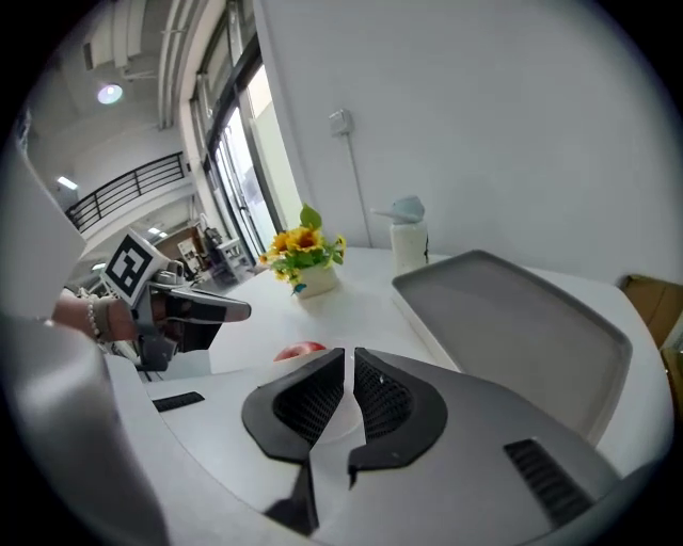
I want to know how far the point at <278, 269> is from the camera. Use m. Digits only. 0.355
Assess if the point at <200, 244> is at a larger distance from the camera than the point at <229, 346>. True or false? True
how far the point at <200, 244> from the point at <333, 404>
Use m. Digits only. 4.439
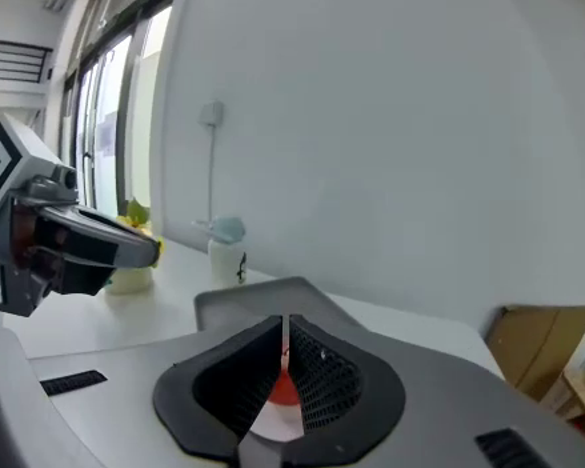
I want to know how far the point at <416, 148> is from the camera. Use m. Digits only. 0.464
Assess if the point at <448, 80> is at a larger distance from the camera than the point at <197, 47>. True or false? False
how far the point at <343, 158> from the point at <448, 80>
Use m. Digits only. 0.376
